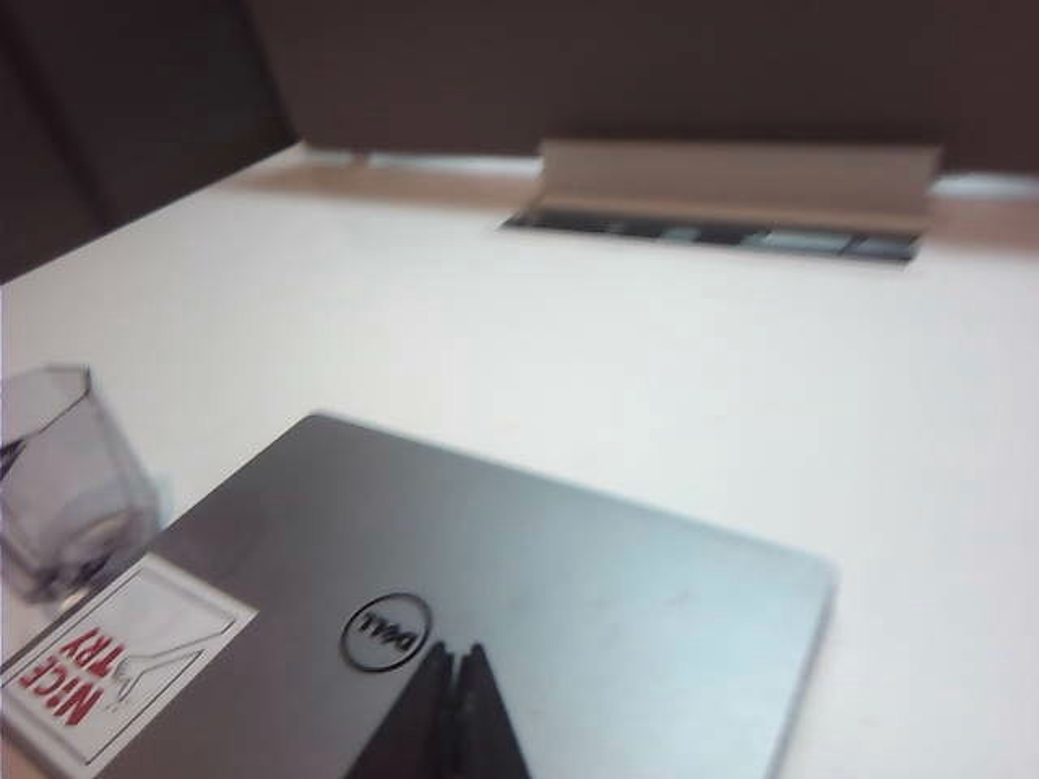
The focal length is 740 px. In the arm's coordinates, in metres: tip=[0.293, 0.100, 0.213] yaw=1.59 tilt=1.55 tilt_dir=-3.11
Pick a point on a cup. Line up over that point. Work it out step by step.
Cup: at (64, 477)
Spot straight below the gripper: below the picture
Error right in the picture ≈ -0.249 m
Error up in the picture ≈ 0.220 m
Picture right, in the arm's axes = (cos(yaw), sin(yaw)) = (cos(1.59), sin(1.59)) = (-0.019, 1.000)
Picture up, in the arm's axes = (-sin(yaw), cos(yaw)) = (-1.000, -0.019)
Move = error right * picture right + error up * picture up = -0.249 * (-0.019, 1.000) + 0.220 * (-1.000, -0.019) = (-0.215, -0.253) m
Target = tip + move = (0.293, 0.100) + (-0.215, -0.253) = (0.078, -0.153) m
Length of the move = sqrt((-0.215)^2 + (-0.253)^2) = 0.332 m
Lined up before moving (within 0.02 m)? 0.332 >= 0.02, so no
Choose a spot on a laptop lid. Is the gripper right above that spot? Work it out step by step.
Laptop lid: at (538, 570)
Spot straight below the gripper: below the picture
Error right in the picture ≈ -0.016 m
Error up in the picture ≈ 0.178 m
Picture right, in the arm's axes = (cos(yaw), sin(yaw)) = (cos(1.59), sin(1.59)) = (-0.019, 1.000)
Picture up, in the arm's axes = (-sin(yaw), cos(yaw)) = (-1.000, -0.019)
Move = error right * picture right + error up * picture up = -0.016 * (-0.019, 1.000) + 0.178 * (-1.000, -0.019) = (-0.178, -0.019) m
Target = tip + move = (0.293, 0.100) + (-0.178, -0.019) = (0.115, 0.081) m
Length of the move = sqrt((-0.178)^2 + (-0.019)^2) = 0.179 m
Lined up (within 0.02 m)? 0.179 >= 0.02, so no
